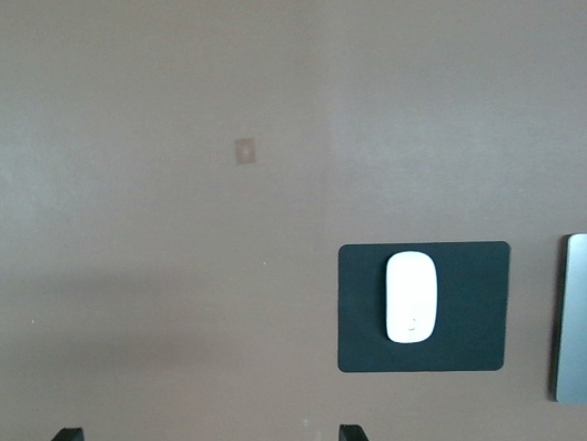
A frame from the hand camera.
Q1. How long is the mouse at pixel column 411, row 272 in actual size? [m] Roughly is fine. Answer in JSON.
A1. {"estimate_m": 0.11}

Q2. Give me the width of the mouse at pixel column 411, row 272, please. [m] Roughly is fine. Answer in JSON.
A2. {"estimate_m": 0.06}

